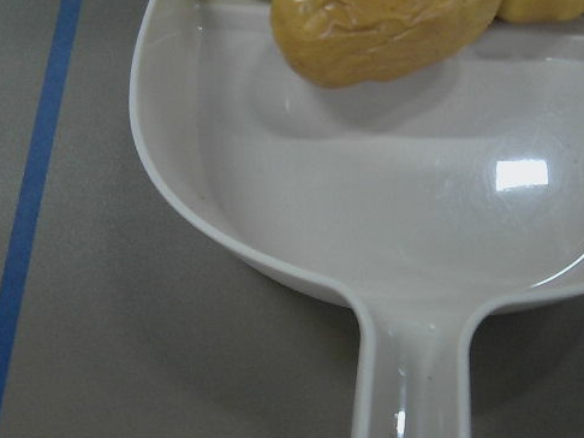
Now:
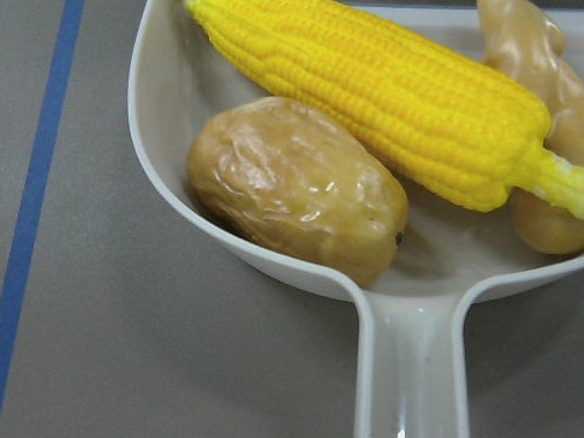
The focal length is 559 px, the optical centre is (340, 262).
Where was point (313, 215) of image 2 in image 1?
moved
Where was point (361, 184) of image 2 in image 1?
moved
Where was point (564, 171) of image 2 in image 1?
moved
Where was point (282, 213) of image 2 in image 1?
moved
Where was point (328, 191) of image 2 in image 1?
moved
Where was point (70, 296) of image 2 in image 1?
[68, 315]
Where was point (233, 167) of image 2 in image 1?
moved
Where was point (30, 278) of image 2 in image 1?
[26, 296]
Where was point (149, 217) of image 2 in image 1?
[151, 232]
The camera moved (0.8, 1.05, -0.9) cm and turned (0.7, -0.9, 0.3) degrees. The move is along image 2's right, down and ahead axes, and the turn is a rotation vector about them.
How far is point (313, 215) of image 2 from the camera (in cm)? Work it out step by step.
In image 1: it moved, so can't triangulate
Depth by eye: about 19.4 cm
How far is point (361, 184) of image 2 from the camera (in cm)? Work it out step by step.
In image 1: it moved, so can't triangulate
Depth by eye: about 19.5 cm
